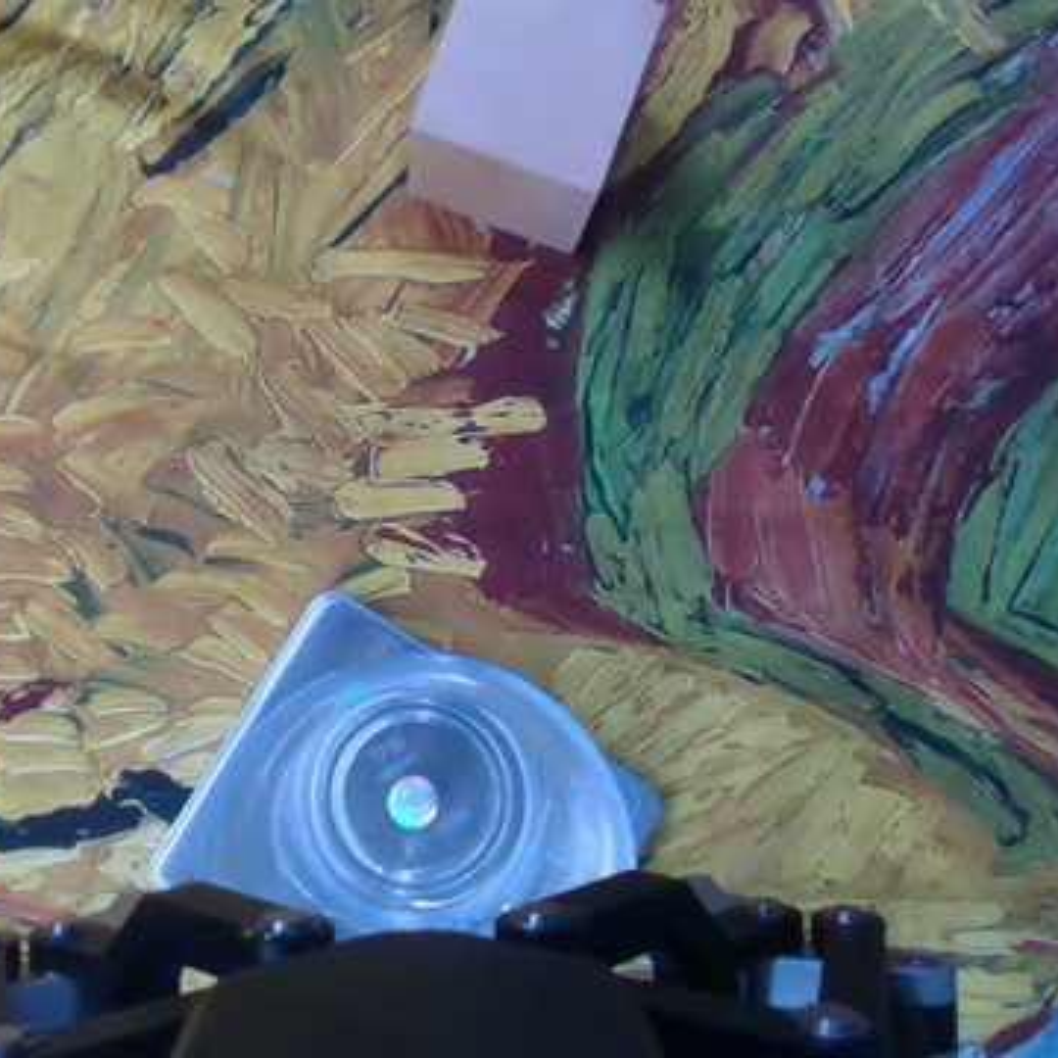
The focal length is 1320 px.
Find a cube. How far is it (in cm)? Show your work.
Location: (536, 72)
Edges: (434, 65), (620, 130)
Apparent size = sqrt((620 - 434)**2 + (130 - 65)**2) = 197 px
Real size ~ 5.6 cm
Depth = focal length * real size / apparent size = 1320 * 5.6 / 197 = 37.5 cm
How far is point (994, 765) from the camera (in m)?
0.422
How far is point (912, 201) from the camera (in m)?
0.438
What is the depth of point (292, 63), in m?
0.439
